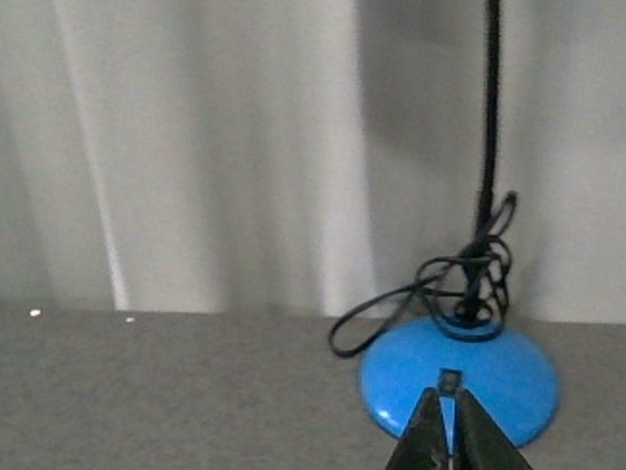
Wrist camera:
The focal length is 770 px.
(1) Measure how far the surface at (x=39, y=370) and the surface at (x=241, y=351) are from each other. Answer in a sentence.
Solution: It comes to 14.6 centimetres.
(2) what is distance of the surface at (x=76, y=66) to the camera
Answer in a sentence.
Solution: The surface at (x=76, y=66) sits about 51.6 centimetres away.
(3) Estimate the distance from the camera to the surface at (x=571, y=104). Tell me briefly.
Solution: About 50.0 centimetres from the camera.
